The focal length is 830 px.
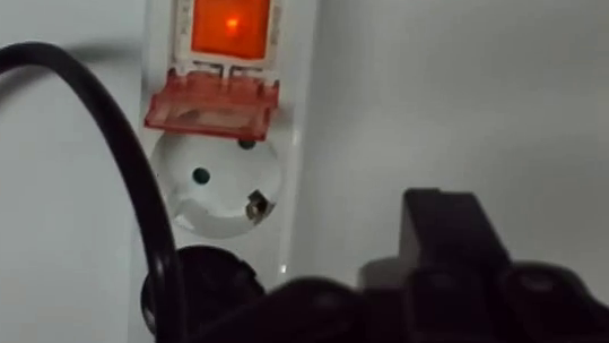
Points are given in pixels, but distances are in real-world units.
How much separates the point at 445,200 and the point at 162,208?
6.4 cm

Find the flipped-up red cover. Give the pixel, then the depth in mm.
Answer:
[210, 109], 224 mm

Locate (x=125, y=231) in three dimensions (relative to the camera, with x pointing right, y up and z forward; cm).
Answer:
(-6.3, -2.1, 29.3)

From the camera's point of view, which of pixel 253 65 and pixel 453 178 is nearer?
pixel 253 65

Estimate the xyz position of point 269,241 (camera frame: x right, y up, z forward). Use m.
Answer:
(-0.011, -0.021, 0.251)

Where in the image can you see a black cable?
[33, 56]

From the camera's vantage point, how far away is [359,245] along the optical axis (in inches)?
11.48

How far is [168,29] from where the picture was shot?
232mm

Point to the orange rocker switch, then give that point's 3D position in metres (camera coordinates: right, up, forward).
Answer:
[232, 20], at (-0.020, 0.042, 0.230)

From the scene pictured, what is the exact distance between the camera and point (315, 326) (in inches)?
4.50

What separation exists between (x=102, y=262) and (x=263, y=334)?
0.646 feet

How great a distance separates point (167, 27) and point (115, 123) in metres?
0.05

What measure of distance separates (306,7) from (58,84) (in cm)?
9.9

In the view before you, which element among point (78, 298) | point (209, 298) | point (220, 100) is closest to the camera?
point (220, 100)

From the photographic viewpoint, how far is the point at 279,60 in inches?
9.17

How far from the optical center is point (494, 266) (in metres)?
0.14

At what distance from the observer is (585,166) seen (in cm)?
27.8

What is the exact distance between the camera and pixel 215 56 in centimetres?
23.5

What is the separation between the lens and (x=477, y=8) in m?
0.26

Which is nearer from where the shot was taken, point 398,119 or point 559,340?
point 559,340

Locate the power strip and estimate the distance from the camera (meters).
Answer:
(301, 37), 0.230 meters
